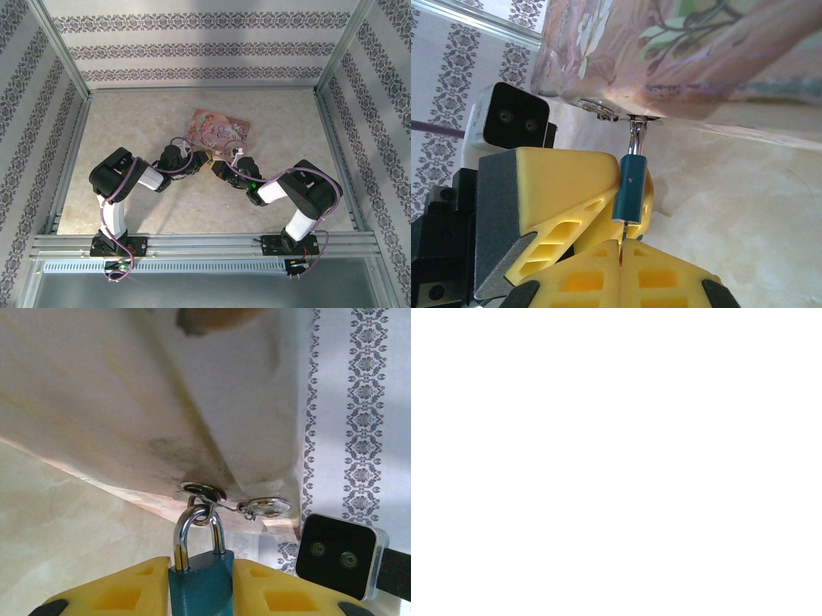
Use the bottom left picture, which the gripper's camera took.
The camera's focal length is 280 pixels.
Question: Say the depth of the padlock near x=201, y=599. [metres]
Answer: It's about 0.084 metres away.

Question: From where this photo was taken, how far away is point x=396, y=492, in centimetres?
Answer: Somewhere near 58.4 centimetres.

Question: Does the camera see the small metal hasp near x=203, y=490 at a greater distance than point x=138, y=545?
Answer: No

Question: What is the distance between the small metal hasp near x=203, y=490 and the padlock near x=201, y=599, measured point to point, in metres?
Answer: 0.033 metres

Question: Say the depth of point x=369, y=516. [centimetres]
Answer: That's 59.8 centimetres.

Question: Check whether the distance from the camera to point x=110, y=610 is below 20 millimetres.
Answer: No

